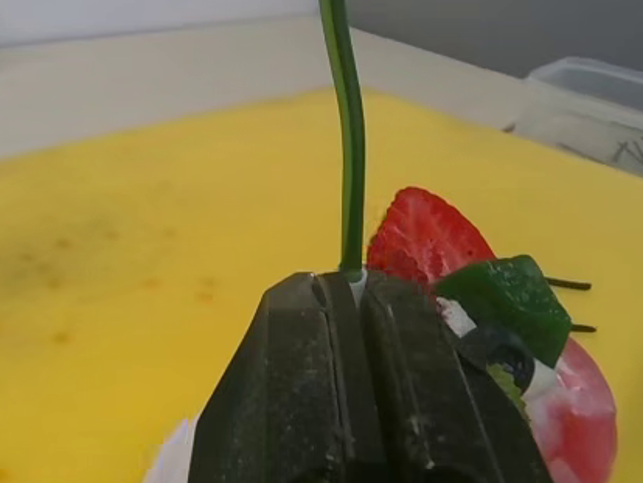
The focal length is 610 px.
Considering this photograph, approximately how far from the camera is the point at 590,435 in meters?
0.122

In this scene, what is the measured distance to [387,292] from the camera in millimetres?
82

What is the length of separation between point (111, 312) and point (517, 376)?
0.176m

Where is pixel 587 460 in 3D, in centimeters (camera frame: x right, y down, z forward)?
(5.1, 4.2, 12.1)

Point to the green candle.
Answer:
[336, 75]

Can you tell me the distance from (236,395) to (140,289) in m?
0.206

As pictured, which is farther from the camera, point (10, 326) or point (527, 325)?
point (10, 326)

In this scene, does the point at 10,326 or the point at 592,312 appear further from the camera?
the point at 592,312

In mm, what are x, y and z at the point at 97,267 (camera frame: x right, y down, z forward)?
(-100, 11, 269)

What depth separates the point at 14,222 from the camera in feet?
0.954

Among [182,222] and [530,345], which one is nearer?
[530,345]

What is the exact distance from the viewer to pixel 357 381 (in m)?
0.068

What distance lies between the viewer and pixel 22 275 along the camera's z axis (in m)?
0.256

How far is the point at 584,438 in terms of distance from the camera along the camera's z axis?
0.121 m

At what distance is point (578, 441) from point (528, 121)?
1.452 ft

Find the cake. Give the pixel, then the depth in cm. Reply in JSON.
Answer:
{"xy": [535, 392], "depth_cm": 11.9}

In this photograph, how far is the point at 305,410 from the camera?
0.200ft

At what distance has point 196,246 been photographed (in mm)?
297
